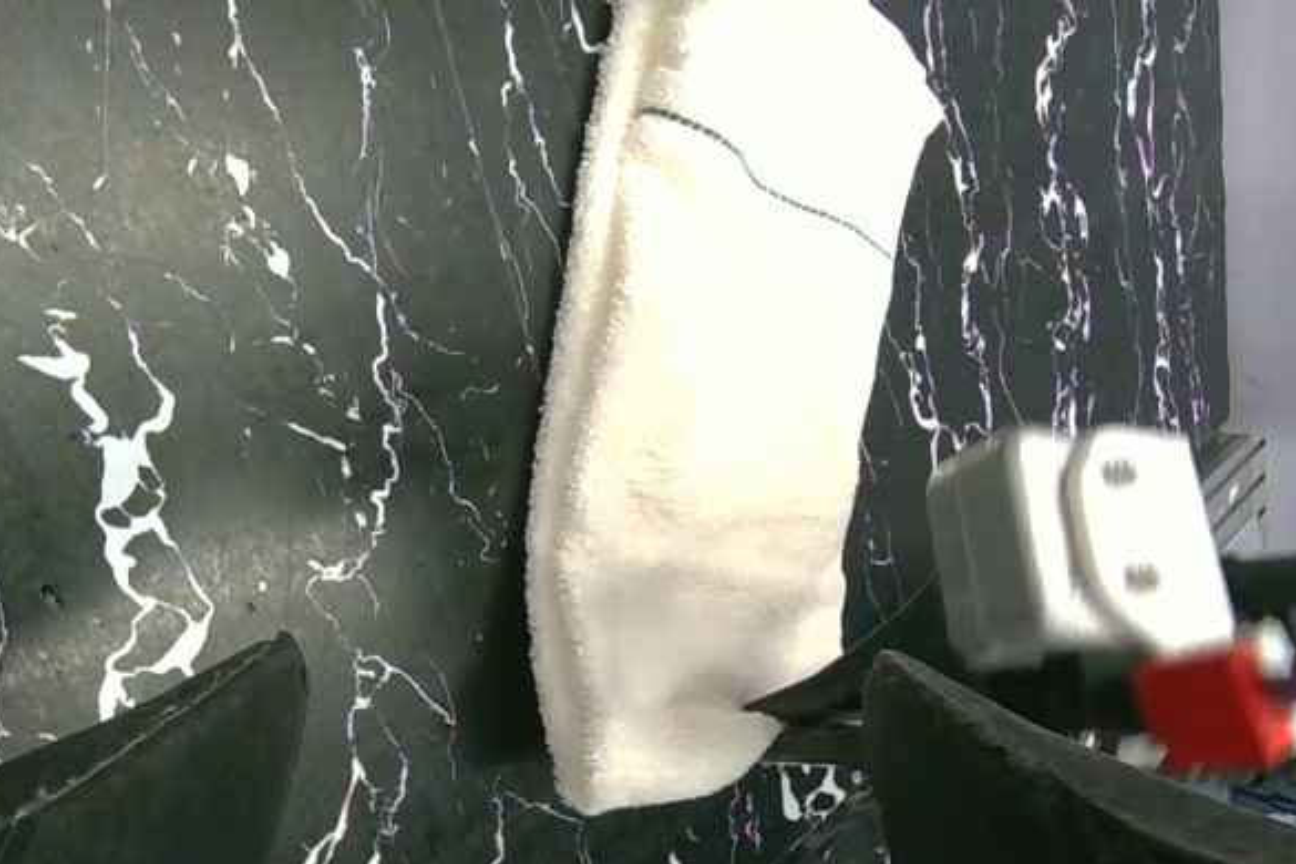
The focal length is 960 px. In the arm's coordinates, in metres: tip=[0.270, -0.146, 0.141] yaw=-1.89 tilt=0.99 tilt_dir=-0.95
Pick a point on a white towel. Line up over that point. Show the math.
White towel: pixel (767, 109)
Where the gripper would land: (253, 567)
Gap right in the image ≈ 0.176 m
Gap up in the image ≈ 0.141 m
Image right, in the arm's axes = (cos(yaw), sin(yaw)) = (cos(-1.89), sin(-1.89)) = (-0.314, -0.949)
Image up, in the arm's axes = (-sin(yaw), cos(yaw)) = (0.949, -0.314)
Move = gap right × image right + gap up × image up = 0.176 × (-0.314, -0.949) + 0.141 × (0.949, -0.314) = (0.079, -0.211) m
Target = tip + move = (0.270, -0.146) + (0.079, -0.211) = (0.349, -0.357) m
Length of the move = √(0.079² + (-0.211)²) = 0.225 m
Lined up already (within 0.02 m)? 0.225 ≥ 0.02, so no
